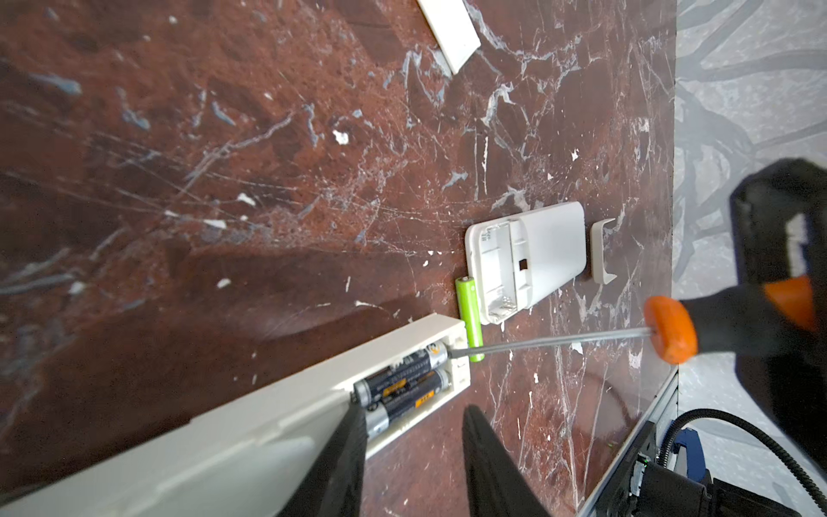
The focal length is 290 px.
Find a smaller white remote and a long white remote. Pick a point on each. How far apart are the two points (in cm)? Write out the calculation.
Smaller white remote: pixel (536, 255), depth ≈ 17.7 cm
Long white remote: pixel (250, 420), depth ≈ 8.3 cm
Gap across the image ≈ 13.0 cm
Depth gap = 17.7 − 8.3 = 9.4 cm
Total distance = √(gap across the image² + depth gap²) = √(13.0² + 9.4²) = 16.0 cm
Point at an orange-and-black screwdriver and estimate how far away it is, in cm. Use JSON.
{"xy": [716, 320], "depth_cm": 8.0}
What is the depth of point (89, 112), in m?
0.072
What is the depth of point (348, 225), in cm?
11.7
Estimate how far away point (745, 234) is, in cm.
8.5
